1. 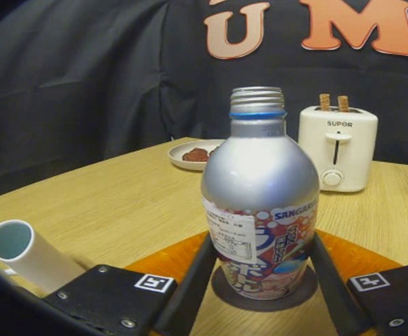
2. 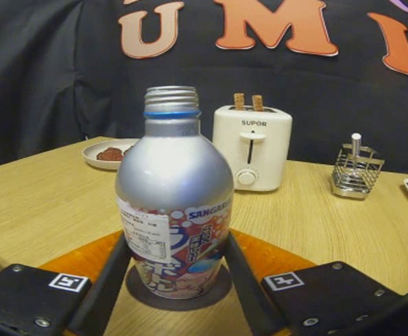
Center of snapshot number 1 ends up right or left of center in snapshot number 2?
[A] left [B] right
A
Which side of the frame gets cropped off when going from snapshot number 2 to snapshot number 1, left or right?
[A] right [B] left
A
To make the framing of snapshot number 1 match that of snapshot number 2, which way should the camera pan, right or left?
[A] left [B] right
B
